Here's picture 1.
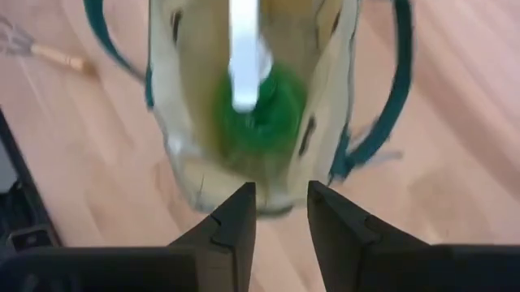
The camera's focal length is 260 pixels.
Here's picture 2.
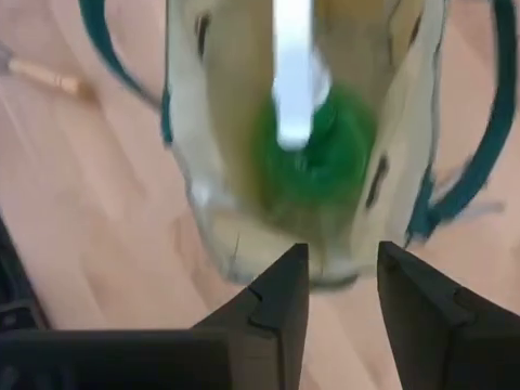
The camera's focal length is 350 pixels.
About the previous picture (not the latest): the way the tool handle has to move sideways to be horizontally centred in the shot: right.
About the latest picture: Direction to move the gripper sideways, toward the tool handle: left.
